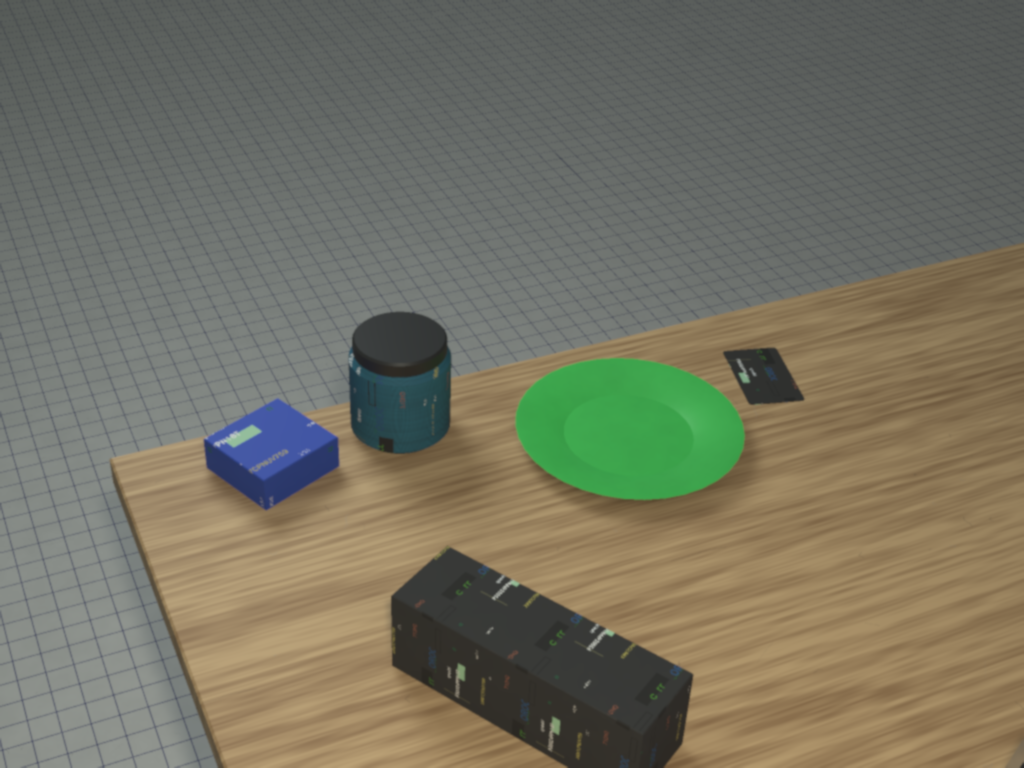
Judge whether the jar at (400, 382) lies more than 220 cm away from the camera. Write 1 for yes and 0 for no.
0
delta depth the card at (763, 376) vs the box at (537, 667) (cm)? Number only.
40
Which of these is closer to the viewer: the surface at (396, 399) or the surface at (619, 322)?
surface at (396, 399)
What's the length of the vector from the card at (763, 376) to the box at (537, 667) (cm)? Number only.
50
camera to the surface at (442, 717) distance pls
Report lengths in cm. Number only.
104
